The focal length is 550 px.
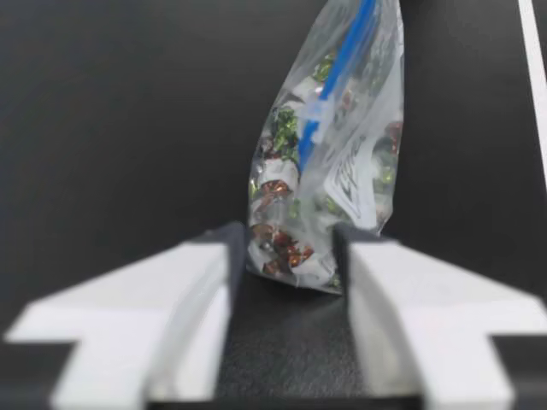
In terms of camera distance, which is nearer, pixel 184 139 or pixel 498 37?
pixel 184 139

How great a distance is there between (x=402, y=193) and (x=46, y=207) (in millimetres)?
196

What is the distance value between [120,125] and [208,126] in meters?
0.053

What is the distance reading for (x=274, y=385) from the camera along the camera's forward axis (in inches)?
9.62

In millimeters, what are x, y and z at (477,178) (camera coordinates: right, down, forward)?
(111, -14, 324)

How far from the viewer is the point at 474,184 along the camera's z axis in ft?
1.056

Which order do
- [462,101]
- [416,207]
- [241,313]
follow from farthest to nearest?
[462,101]
[416,207]
[241,313]

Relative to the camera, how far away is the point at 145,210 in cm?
29.4

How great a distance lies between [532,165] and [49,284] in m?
0.282

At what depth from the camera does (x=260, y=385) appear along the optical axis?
0.244 metres

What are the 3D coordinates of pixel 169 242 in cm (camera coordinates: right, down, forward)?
(-6.3, 2.1, 28.4)

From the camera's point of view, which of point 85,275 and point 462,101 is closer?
point 85,275

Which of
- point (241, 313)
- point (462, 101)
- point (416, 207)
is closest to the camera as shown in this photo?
point (241, 313)

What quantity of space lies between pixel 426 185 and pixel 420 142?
34 millimetres

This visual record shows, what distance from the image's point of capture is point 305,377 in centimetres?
24.8

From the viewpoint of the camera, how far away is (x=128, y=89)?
34.8 centimetres

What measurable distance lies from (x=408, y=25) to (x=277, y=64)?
0.111 meters

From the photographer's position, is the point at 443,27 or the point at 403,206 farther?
the point at 443,27

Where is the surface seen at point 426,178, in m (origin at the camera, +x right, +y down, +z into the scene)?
(0.080, -0.014, 0.322)

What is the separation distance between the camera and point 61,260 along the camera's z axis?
10.76 inches

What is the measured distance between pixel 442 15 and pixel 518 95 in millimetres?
93

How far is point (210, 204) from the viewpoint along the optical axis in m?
0.299

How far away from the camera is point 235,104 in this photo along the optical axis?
34.6 cm
